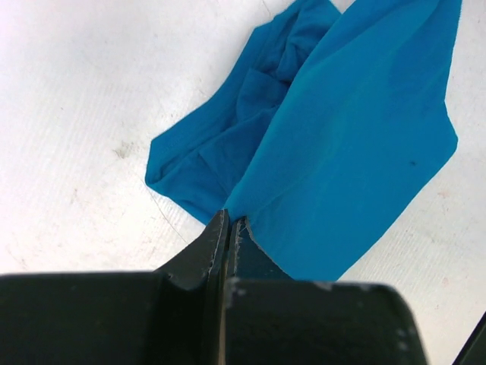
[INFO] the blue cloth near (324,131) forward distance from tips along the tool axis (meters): 0.061
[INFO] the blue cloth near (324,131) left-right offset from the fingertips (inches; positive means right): 2.2
